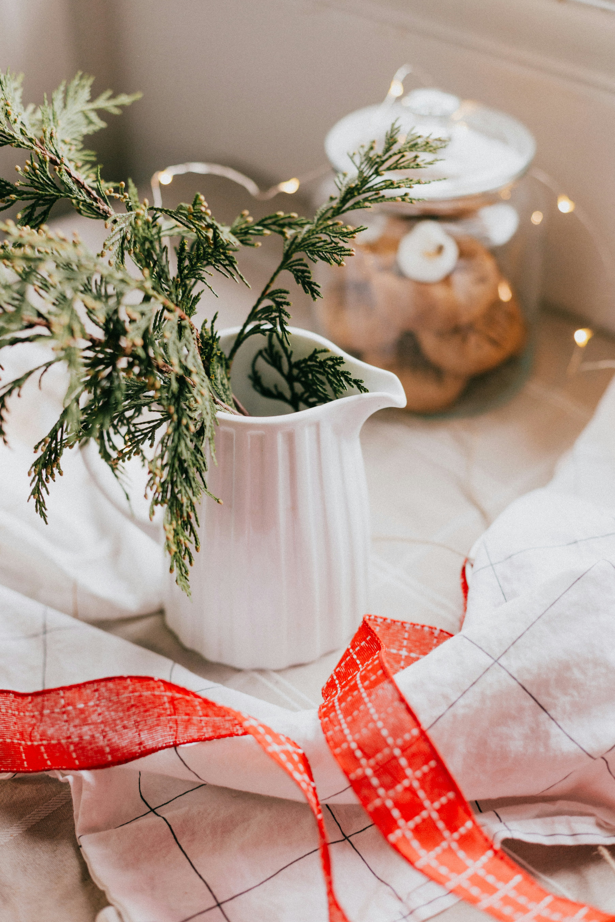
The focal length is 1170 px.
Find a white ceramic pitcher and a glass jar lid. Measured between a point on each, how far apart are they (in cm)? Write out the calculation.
White ceramic pitcher: at (279, 524), depth ≈ 50.6 cm
Glass jar lid: at (448, 120), depth ≈ 66.0 cm
Gap across the image ≈ 23.8 cm
Depth gap = 66.0 − 50.6 = 15.4 cm
Straight-line distance = √(gap across the image² + depth gap²) = √(23.8² + 15.4²) = 28.3 cm
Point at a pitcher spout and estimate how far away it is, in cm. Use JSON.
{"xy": [370, 400], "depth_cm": 49.1}
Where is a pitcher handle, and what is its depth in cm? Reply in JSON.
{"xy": [116, 492], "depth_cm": 54.9}
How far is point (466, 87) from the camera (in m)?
0.780
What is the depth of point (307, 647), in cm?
54.7
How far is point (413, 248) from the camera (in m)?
0.650
